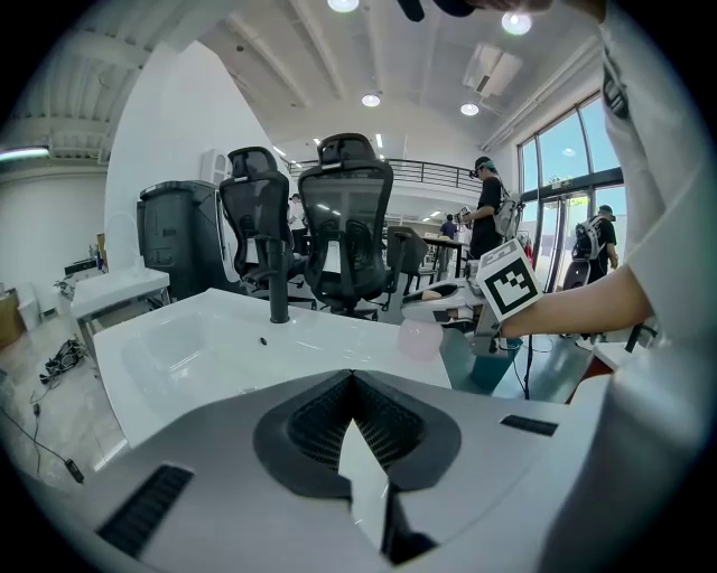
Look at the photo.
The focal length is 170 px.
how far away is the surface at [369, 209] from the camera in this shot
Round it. Approximately 74 centimetres
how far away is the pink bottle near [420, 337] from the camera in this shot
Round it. Approximately 26 centimetres
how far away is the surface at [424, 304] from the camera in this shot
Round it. Approximately 24 centimetres
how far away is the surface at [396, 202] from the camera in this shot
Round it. Approximately 554 centimetres
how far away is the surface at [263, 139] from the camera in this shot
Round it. Approximately 249 centimetres
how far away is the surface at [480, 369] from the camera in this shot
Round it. Approximately 72 centimetres
